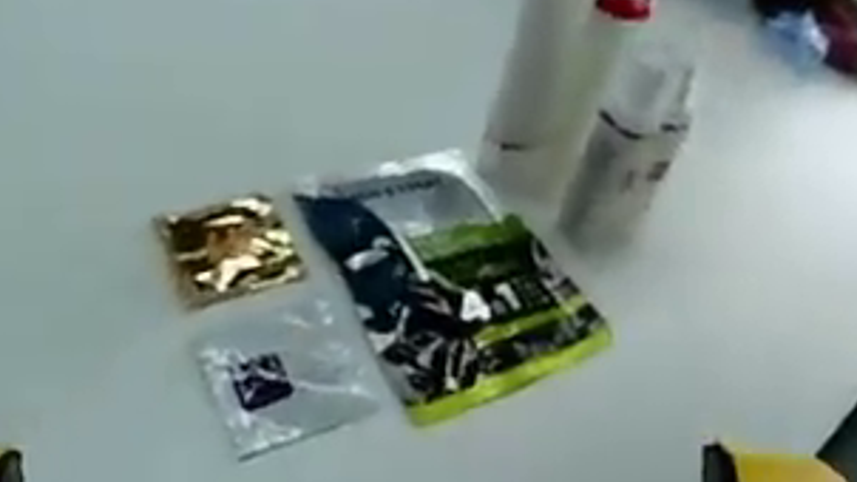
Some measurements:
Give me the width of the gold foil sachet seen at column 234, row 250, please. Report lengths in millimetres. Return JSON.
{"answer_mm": 62}

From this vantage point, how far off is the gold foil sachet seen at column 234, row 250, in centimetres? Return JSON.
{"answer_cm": 29.4}

